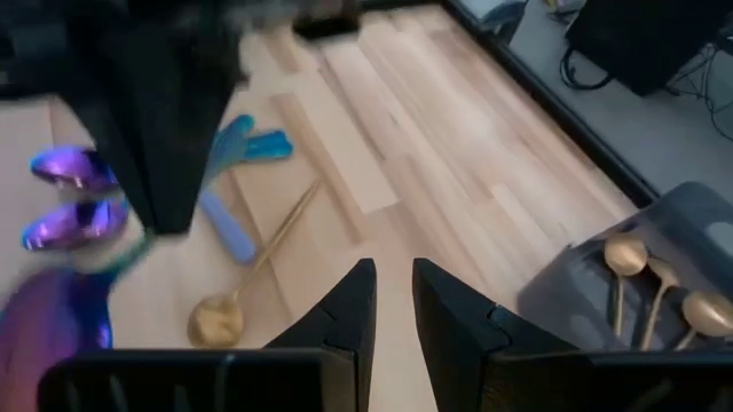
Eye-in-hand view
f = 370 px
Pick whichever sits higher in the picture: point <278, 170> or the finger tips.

point <278, 170>

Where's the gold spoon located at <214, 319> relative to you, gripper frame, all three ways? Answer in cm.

11.7 to the left, then 11.0 down, then 12.1 forward

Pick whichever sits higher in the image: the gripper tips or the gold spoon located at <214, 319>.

the gripper tips

